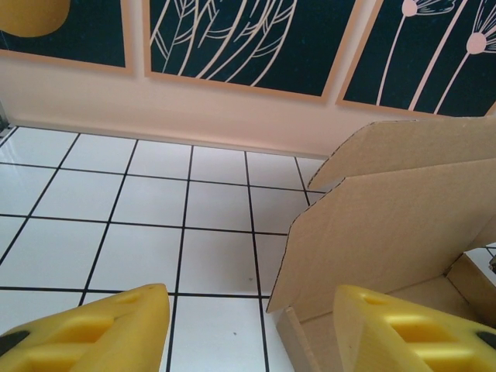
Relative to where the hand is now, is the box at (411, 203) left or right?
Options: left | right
right

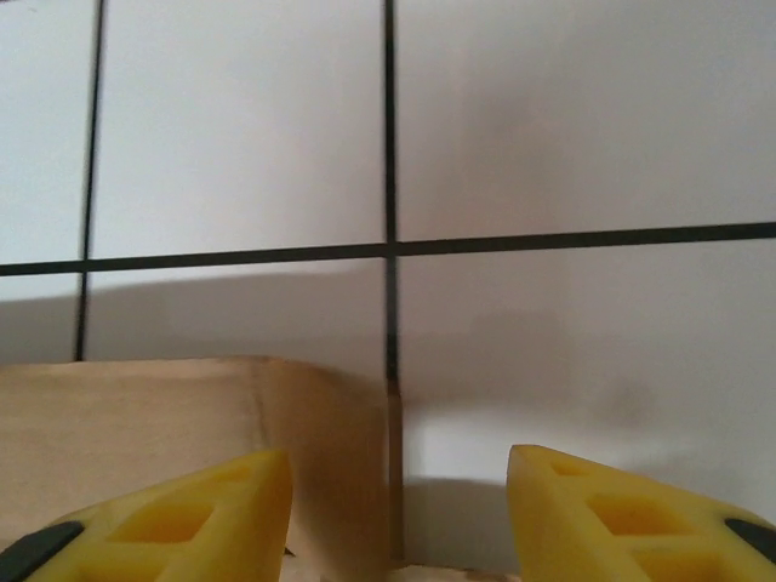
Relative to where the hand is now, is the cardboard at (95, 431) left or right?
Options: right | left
left

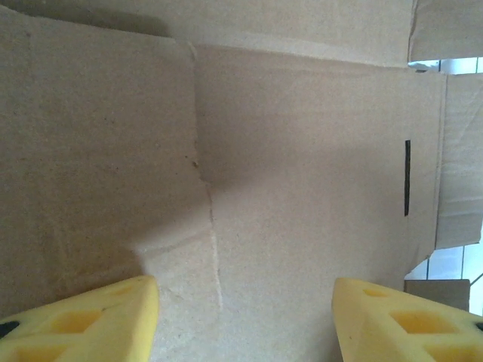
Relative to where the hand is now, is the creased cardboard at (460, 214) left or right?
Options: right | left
right

